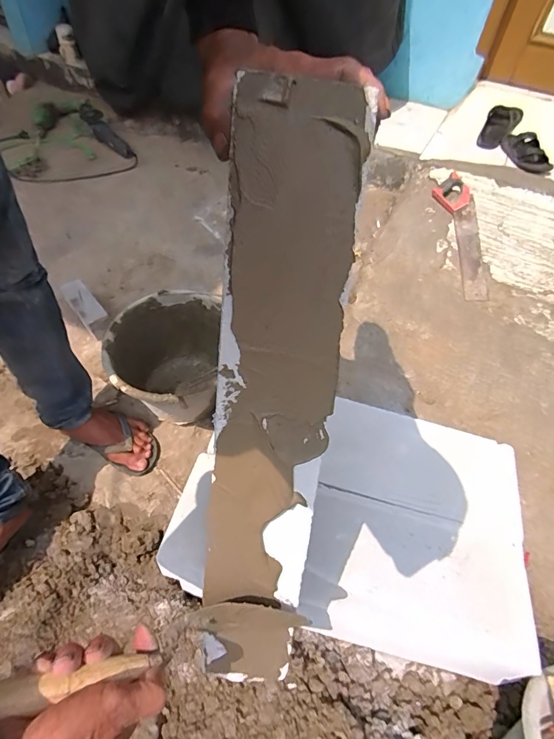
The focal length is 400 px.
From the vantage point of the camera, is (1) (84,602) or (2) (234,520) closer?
(2) (234,520)

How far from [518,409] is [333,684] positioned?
2.461 feet

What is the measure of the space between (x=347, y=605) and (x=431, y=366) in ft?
2.29

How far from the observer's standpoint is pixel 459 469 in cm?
74.1

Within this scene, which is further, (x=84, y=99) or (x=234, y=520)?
(x=84, y=99)

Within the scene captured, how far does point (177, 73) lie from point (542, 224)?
4.377 feet

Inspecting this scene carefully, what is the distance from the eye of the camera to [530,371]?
40.79 inches

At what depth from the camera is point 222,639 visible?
428mm

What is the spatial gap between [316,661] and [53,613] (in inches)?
17.11

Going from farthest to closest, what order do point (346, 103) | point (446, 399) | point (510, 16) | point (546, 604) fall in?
point (510, 16), point (446, 399), point (546, 604), point (346, 103)

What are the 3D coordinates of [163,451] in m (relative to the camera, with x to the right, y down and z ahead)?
(-0.256, 0.185, 0.909)

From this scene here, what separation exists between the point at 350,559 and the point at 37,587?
0.52 m

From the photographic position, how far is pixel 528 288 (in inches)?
45.99

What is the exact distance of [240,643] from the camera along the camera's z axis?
1.421 ft

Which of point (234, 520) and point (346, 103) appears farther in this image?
point (234, 520)

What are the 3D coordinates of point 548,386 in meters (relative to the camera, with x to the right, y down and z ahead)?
(0.687, 0.044, 1.019)

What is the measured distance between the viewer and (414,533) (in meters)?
0.66

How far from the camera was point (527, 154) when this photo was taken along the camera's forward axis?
1.32m

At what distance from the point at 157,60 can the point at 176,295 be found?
1099 millimetres

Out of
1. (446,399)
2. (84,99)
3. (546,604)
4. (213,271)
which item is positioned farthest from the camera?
(84,99)

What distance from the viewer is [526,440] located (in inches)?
38.55

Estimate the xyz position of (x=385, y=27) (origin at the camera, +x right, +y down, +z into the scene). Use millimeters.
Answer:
(347, -1089, 1281)

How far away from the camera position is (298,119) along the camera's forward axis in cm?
26.7
